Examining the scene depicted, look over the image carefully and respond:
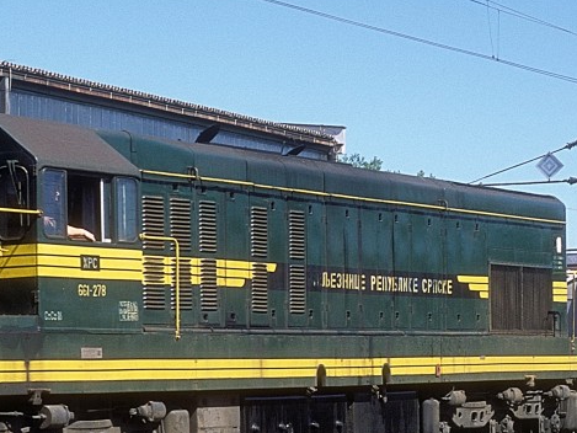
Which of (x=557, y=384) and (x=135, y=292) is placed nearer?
(x=135, y=292)

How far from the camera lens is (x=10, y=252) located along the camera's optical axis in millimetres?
12240

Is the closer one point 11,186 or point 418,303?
point 11,186

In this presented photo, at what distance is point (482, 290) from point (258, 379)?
5413mm

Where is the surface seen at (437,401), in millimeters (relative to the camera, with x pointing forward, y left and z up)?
(17633, -1803, -2251)

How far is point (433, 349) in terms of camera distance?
17430mm

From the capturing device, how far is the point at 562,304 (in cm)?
2068

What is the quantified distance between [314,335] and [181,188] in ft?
8.01

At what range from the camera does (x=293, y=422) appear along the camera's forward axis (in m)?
15.3

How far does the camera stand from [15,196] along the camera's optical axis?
12.2 m

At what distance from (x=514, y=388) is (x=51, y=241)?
8.98 m

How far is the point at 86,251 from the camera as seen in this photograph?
41.4ft

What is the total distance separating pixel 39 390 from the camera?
11938 millimetres

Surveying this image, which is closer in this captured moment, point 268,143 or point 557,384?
point 557,384

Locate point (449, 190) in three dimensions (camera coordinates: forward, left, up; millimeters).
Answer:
(18748, -2072, 340)

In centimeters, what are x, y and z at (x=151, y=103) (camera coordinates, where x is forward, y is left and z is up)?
(2720, 259, 213)

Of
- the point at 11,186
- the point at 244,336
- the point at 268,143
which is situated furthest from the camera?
the point at 268,143

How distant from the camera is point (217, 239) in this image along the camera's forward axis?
14.8 metres

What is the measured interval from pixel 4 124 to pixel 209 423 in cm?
371

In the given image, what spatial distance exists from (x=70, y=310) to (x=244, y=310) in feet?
10.1

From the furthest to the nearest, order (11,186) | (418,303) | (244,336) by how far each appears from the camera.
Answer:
1. (418,303)
2. (244,336)
3. (11,186)

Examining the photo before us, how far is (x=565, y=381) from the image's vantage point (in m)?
20.4

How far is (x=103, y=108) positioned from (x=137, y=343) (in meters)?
13.7
